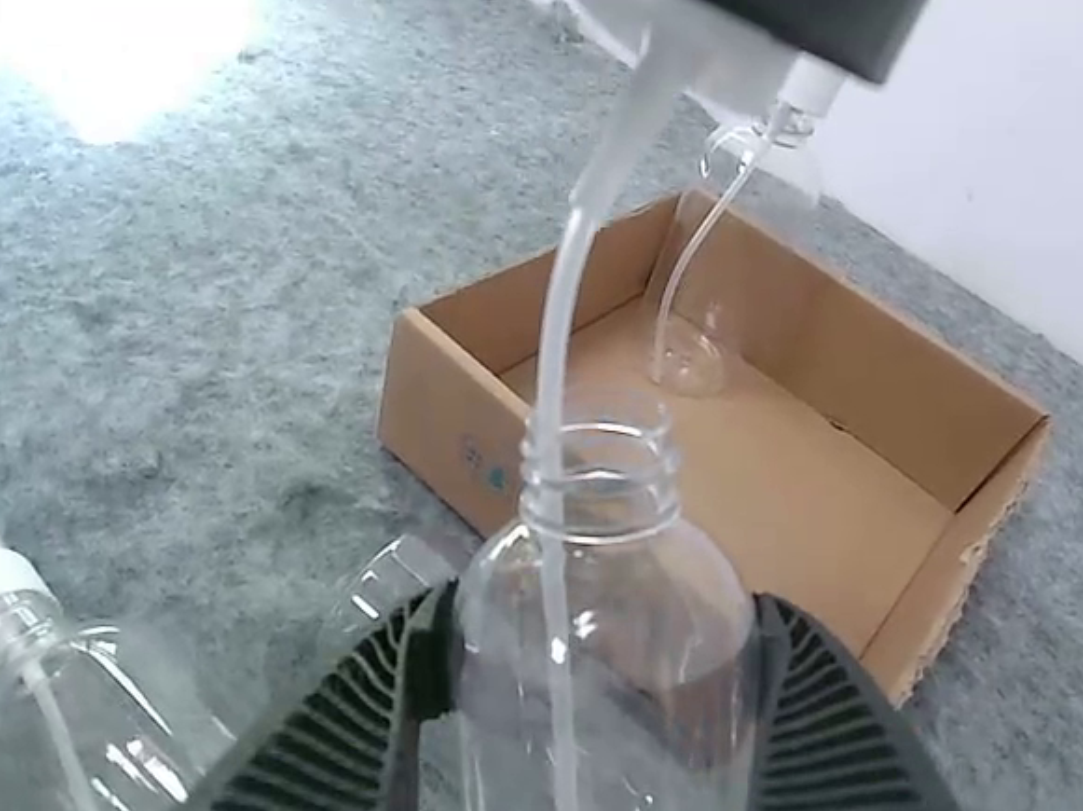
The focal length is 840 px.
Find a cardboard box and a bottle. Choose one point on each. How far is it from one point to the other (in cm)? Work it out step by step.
Cardboard box: pixel (860, 459), depth ~ 29.4 cm
Bottle: pixel (662, 655), depth ~ 10.8 cm
Offset in the image plane ~ 8.9 cm
Depth offset = 29.4 - 10.8 = 18.6 cm
Straight-line distance = sqrt(offset in the image plane**2 + depth offset**2) = sqrt(8.9**2 + 18.6**2) = 20.6 cm
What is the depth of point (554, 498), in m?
0.11
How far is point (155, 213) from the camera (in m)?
0.28
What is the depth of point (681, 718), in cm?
10.9
